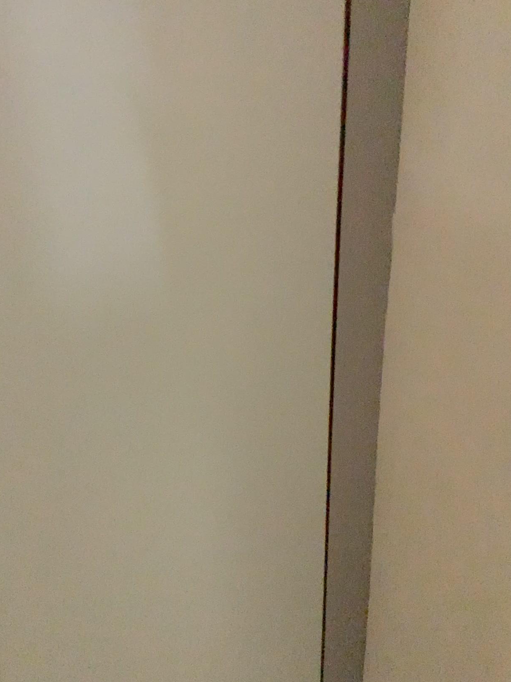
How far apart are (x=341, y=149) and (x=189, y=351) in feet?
0.67

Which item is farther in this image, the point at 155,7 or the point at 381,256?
the point at 381,256

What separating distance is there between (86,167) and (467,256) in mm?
273

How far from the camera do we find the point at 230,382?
0.59m

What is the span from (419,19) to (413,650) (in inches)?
20.4

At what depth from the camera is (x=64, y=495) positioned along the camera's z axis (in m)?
0.59

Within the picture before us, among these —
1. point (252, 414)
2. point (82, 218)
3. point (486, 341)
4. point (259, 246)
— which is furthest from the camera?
point (252, 414)

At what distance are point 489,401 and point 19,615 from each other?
0.48 meters

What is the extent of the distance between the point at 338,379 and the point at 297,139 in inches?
8.6

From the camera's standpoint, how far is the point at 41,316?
0.52m

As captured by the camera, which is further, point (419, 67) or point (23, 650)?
point (23, 650)

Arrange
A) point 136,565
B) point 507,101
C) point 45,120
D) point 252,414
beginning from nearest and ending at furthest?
point 507,101 < point 45,120 < point 252,414 < point 136,565

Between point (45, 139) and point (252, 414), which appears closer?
point (45, 139)

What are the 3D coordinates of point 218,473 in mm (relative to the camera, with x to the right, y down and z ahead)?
(-35, 124, 627)

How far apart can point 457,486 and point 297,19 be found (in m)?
0.35

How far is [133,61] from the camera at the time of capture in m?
0.46

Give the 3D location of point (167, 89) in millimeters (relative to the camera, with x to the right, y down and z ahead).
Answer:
(-62, -178, 470)

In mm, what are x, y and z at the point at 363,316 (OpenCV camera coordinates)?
(94, -22, 588)

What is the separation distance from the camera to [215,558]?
67cm

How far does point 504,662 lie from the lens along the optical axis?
43 centimetres

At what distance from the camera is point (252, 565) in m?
0.69

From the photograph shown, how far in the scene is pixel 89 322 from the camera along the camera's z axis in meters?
0.53

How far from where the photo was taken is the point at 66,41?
44cm
